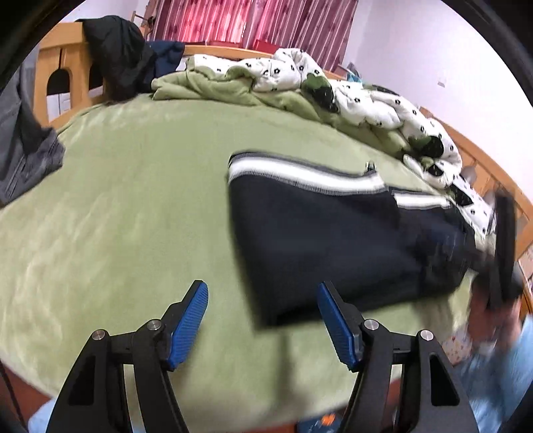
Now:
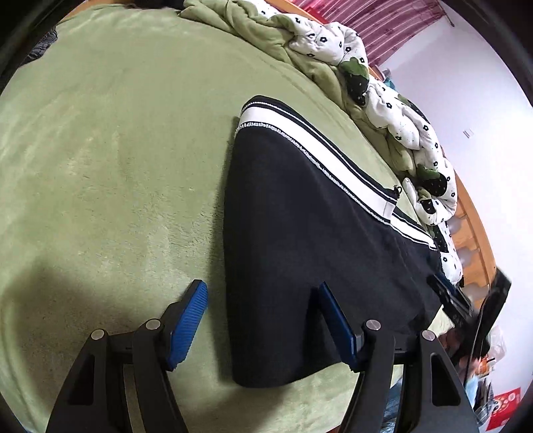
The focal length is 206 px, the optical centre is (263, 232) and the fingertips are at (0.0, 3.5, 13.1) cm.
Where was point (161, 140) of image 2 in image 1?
[182, 208]
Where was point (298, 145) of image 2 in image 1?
[277, 178]
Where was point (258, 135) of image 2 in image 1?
[245, 182]
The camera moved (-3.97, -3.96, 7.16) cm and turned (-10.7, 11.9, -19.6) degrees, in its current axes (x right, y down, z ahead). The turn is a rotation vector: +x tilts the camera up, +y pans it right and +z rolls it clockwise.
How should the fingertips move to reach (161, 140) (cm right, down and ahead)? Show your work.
In image 1: (182, 208)
Lens distortion: too large to triangulate
Depth by eye ~ 13.0 cm
Right of the camera ~ -7.7 cm
Down from the camera ~ -6.9 cm
Offset = (right, down, depth) - fingertips = (-7.7, -6.9, 13.0) - (0.0, 3.5, 13.1) = (-7.7, -10.4, -0.1) cm
Between the fingers? no
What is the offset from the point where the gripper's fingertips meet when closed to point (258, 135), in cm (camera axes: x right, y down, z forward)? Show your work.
In image 1: (245, 182)
Lens distortion: small
With the camera's turn undone = (245, 182) rotated by (10.7, -11.9, 19.6) degrees = (225, 126)
Shift in x = 225 - 258 = -33 px
Pixels from centre = 225 - 263 = -38 px
Depth = (focal length * move right - pixels from centre * move ahead) / shift = (206 * (-3.97) - (-38) * 7.16) / (-33) = (-817.82 - (-272.08)) / (-33) = -545.74 / (-33) = 16.5 cm
Right of the camera ~ -0.5 cm
Down from the camera ~ -8.4 cm
Offset = (right, down, depth) - fingertips = (-0.5, -8.4, 16.5) - (0.0, 3.5, 13.1) = (-0.5, -11.9, 3.4) cm
Between the fingers? no
